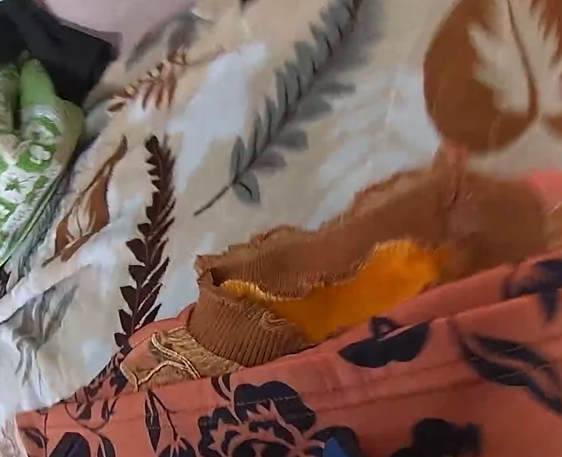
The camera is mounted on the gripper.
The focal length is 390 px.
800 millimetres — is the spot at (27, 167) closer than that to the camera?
yes

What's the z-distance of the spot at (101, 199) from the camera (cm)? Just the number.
34.1

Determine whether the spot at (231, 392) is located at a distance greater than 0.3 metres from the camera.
no

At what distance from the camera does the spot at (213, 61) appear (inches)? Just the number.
12.5

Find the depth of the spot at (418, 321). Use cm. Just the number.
11.3

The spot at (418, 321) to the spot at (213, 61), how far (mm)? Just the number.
287

